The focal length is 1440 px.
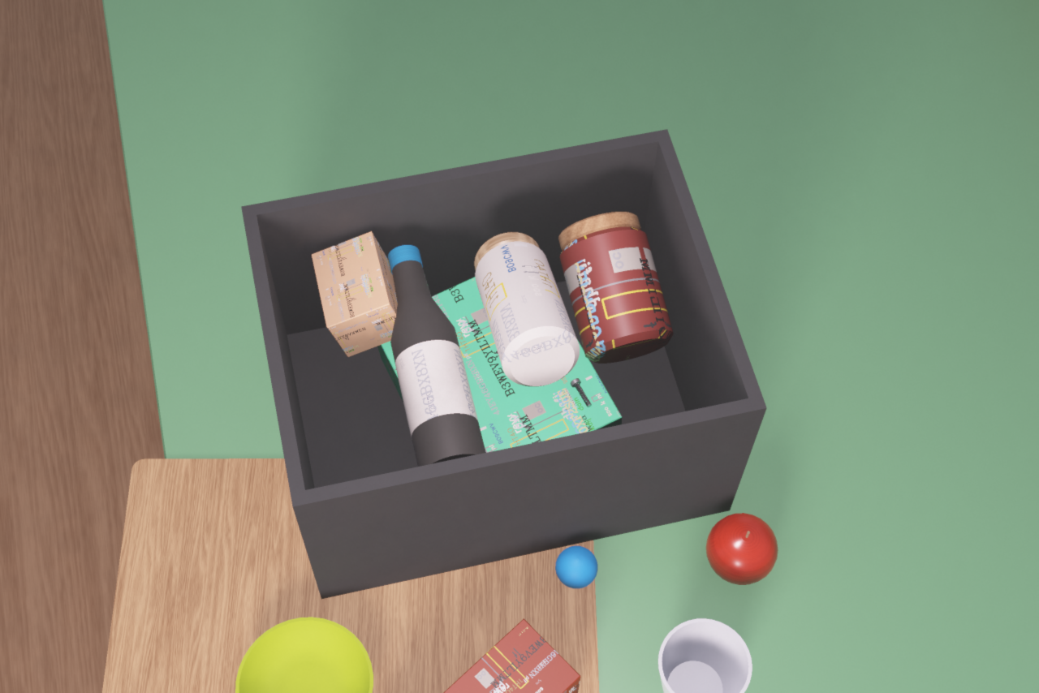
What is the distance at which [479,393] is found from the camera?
4.325 ft

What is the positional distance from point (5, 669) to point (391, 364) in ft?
3.158

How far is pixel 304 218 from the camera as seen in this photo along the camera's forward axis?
1319 mm

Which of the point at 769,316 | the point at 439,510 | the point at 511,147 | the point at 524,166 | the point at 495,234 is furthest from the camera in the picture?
the point at 511,147

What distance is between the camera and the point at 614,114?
5.372ft

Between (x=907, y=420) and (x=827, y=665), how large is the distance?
0.273 metres

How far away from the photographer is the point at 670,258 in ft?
4.541

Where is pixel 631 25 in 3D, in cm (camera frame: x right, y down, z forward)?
(13.3, -37.9, 170.3)

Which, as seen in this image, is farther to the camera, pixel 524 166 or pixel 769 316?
pixel 769 316

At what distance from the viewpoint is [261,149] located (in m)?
1.607

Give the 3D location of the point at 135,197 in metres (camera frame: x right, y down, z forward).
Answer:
(-0.418, -0.162, 1.573)

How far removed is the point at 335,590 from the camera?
1339 mm

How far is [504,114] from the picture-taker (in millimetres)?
1635

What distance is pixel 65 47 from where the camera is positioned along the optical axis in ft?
8.235

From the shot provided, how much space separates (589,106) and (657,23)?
0.151 m

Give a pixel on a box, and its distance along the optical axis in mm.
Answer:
[356,293], 1310 mm

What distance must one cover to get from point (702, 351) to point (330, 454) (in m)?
0.379

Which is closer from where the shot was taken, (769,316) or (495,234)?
(495,234)

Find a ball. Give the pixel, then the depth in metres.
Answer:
(576,567), 1.328 metres
